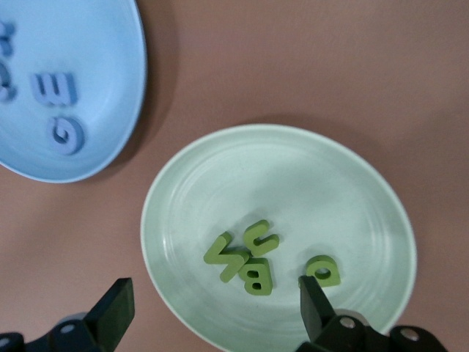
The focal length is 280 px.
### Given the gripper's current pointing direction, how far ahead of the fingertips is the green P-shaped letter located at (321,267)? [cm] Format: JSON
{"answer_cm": 4.8}

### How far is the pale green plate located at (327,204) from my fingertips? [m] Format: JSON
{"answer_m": 0.096}

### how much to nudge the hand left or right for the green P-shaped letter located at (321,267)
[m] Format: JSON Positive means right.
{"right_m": 0.076}

